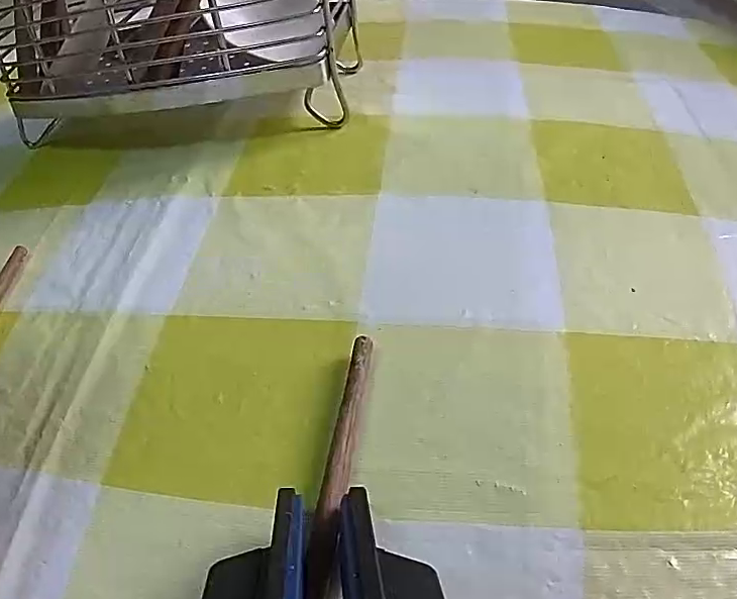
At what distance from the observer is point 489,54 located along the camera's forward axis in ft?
0.955

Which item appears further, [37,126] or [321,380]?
[37,126]

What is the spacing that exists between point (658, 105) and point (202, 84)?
0.195 m

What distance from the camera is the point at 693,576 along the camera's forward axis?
113 mm

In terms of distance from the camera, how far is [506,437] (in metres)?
0.142

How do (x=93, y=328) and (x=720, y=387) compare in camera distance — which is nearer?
(x=720, y=387)

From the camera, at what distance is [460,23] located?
322 mm

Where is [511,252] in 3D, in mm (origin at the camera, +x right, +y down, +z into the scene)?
(44, -15, 187)

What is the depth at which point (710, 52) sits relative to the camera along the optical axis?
0.298 meters

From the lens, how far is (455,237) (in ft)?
0.632

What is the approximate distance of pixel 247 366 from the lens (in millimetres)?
163

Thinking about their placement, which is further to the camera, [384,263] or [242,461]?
[384,263]

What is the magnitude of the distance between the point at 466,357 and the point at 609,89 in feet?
0.570

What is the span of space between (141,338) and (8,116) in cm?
22.6

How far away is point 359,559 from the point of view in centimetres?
9.8

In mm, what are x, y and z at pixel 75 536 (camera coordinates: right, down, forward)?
(-69, 56, 129)

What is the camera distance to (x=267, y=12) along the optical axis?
226 millimetres

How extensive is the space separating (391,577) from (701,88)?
27.9 cm

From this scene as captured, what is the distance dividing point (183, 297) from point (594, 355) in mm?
120

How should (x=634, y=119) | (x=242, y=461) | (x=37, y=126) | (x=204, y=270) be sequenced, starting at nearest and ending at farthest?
(x=242, y=461), (x=204, y=270), (x=634, y=119), (x=37, y=126)

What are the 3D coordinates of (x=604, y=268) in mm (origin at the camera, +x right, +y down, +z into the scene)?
(72, -10, 180)

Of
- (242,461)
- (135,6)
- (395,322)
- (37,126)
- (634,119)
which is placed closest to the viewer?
(242,461)

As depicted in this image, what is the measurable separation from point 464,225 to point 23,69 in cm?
21.1
